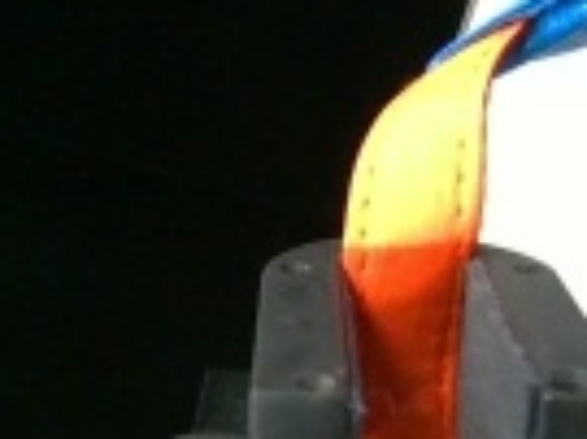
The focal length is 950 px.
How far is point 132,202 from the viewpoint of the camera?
4.147ft

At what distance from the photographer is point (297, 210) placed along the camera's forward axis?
1364 millimetres

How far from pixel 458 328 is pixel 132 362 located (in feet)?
4.142

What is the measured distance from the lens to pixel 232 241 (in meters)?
1.338

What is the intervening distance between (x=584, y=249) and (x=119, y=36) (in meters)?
0.814

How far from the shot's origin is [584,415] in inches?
2.97

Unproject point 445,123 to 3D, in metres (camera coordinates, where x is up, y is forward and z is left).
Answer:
(0.011, 0.114, -0.018)

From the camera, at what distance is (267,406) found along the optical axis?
0.256 feet

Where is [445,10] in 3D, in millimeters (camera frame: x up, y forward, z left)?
(296, 1352, -218)

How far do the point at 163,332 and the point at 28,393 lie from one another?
20.0 centimetres

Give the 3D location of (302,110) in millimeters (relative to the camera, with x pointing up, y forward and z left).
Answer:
(149, 1318, -14)

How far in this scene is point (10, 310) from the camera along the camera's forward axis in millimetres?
1245

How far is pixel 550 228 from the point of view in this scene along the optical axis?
1.759 ft

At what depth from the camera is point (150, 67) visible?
1.217 meters

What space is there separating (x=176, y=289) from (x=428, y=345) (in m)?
1.226

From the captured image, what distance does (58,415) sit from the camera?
4.323 feet
